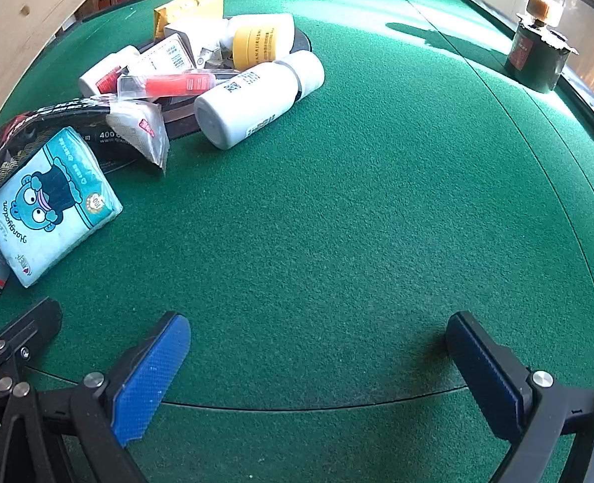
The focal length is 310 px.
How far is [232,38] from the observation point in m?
0.193

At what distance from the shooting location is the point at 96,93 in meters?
0.184

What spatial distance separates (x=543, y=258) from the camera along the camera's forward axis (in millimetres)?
120

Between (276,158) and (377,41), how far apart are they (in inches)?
7.09

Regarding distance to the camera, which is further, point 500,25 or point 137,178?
point 500,25

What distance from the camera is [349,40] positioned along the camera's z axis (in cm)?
23.7

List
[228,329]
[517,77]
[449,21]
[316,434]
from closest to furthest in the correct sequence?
1. [316,434]
2. [228,329]
3. [517,77]
4. [449,21]

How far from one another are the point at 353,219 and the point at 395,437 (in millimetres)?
96

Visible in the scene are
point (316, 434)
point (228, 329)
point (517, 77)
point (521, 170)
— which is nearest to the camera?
point (316, 434)

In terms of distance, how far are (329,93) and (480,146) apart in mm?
107

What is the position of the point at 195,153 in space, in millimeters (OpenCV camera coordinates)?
(-61, -51, 169)

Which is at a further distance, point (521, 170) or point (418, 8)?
point (418, 8)

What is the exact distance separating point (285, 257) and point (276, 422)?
0.068 m

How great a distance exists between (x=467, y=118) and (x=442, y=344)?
0.153m

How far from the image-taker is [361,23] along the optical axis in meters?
0.262

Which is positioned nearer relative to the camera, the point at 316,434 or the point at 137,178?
the point at 316,434

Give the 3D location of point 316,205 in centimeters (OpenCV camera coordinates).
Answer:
(0.9, -1.7, 14.5)

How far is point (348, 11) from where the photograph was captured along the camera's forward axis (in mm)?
283

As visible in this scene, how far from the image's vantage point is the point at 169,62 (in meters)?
0.178

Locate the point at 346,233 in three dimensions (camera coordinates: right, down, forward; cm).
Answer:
(2.2, -0.3, 13.6)

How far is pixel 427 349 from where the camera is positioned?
10.8 cm

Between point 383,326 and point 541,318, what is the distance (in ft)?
0.258

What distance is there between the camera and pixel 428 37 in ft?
0.801
